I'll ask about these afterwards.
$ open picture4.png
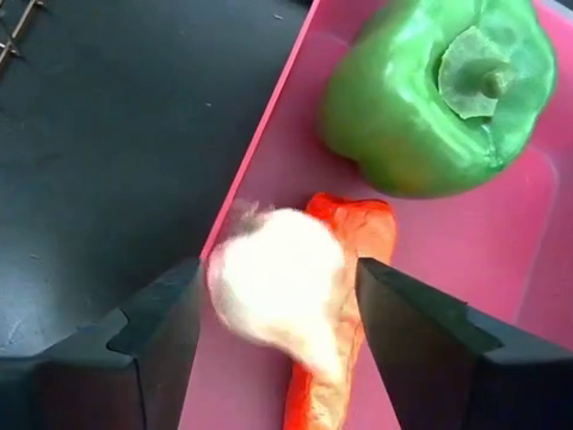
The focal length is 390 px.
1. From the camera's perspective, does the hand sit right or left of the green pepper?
left
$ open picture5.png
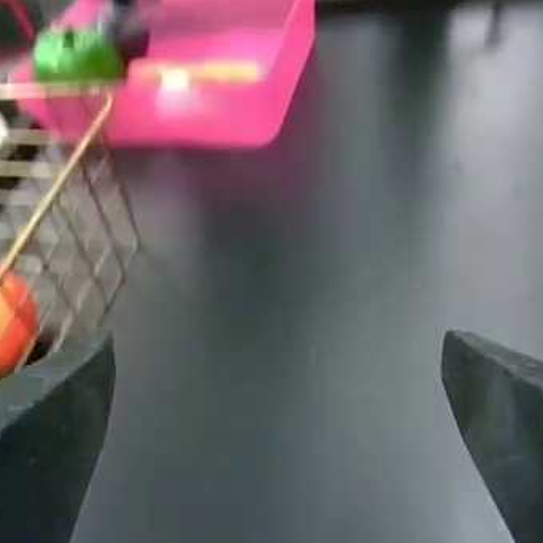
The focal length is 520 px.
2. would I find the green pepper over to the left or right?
left
